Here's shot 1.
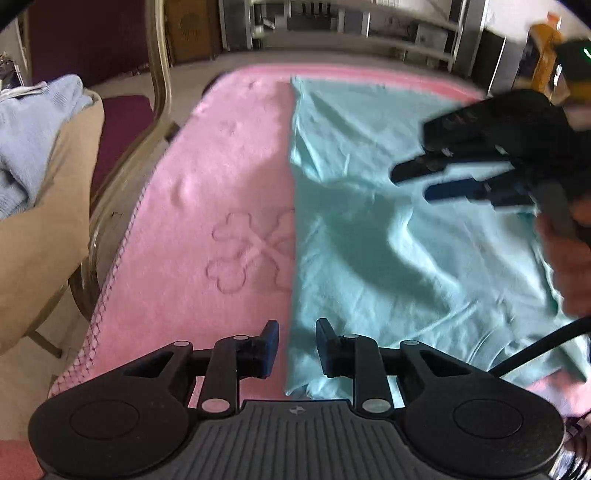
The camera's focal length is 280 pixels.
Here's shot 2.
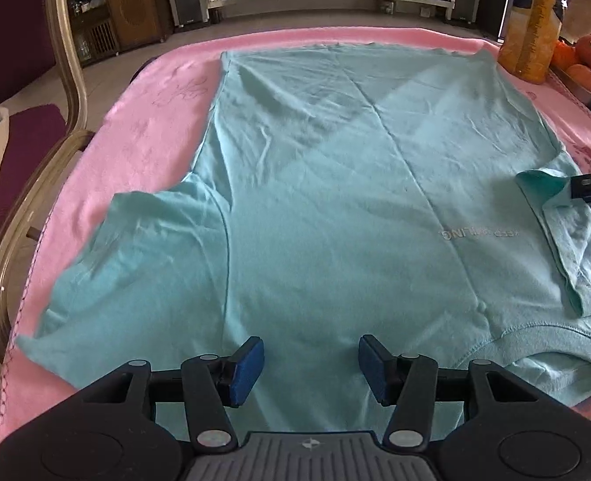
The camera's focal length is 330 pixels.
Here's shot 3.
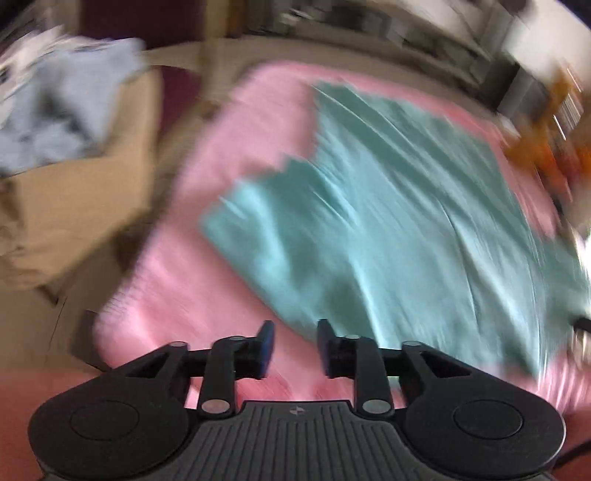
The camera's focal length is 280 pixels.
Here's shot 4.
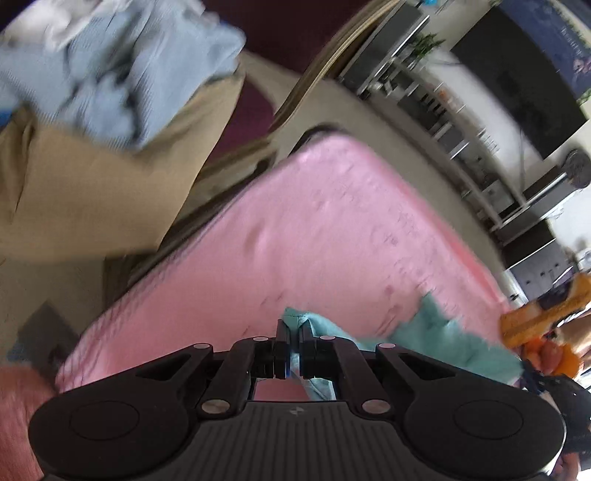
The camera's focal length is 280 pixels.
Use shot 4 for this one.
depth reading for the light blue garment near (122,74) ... 15.1 cm
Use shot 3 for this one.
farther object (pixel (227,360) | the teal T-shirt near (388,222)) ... the teal T-shirt near (388,222)
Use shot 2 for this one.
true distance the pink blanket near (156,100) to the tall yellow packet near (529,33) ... 52.9 cm
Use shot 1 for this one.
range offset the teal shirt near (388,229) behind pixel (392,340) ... 4.6 cm
